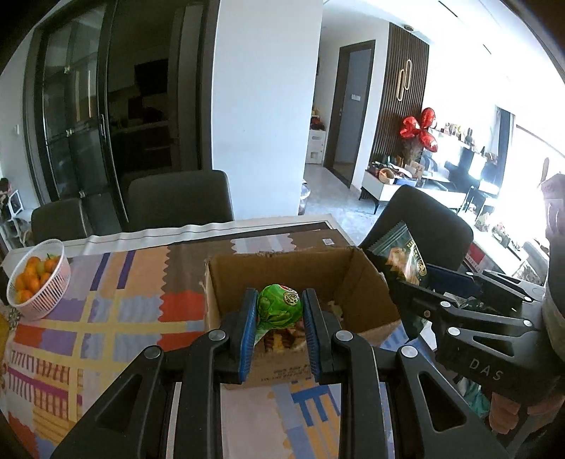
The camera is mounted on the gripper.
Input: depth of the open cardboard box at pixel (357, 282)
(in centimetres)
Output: 33.5 centimeters.
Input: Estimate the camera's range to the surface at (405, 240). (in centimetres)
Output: 14.9 centimeters.
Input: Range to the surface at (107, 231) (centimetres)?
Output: 141.0 centimeters.
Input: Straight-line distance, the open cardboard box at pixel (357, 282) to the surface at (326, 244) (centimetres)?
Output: 24.8 centimeters.
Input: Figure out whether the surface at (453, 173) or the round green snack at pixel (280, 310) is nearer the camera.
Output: The round green snack at pixel (280, 310).
